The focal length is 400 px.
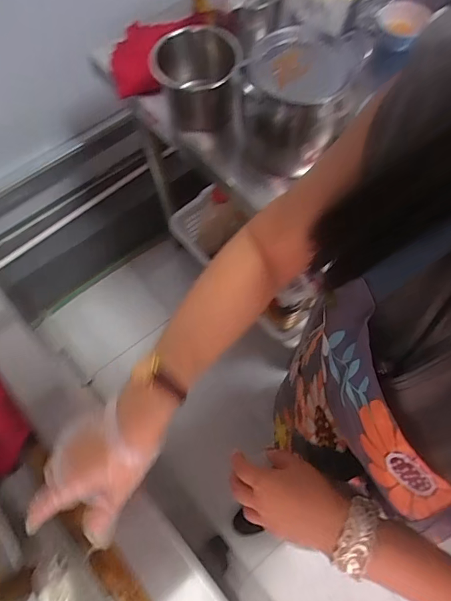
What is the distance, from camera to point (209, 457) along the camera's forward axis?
3.969ft

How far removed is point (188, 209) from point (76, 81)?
0.43 metres

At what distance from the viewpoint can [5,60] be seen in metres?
0.72

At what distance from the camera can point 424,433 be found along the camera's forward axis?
243mm

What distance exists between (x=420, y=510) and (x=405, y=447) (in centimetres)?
4.9

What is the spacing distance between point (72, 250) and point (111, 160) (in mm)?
324

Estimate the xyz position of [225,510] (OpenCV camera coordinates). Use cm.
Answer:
(-0.1, 61.9, 116.6)

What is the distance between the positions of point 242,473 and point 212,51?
2.435ft

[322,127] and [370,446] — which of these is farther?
[322,127]

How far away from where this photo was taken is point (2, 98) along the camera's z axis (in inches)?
33.23

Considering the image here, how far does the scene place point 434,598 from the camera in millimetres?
314

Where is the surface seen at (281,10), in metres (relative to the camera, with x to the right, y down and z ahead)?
(0.105, -0.542, 0.740)

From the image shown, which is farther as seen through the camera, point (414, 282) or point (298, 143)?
point (298, 143)

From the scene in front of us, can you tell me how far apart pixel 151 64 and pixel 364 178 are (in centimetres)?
60.7

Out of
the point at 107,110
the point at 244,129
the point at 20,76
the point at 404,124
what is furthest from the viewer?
the point at 107,110

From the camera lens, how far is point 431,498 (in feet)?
0.81

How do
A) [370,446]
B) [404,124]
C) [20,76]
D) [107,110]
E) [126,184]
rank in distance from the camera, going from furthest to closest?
1. [126,184]
2. [107,110]
3. [20,76]
4. [370,446]
5. [404,124]

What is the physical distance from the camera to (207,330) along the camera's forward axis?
1.233 ft

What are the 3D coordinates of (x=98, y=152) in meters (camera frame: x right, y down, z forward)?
(-0.400, -0.465, 1.247)

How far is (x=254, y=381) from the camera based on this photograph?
1296mm

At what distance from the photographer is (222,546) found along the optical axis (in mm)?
1110

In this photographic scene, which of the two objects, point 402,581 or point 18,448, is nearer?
point 402,581

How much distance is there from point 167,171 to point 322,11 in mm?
765
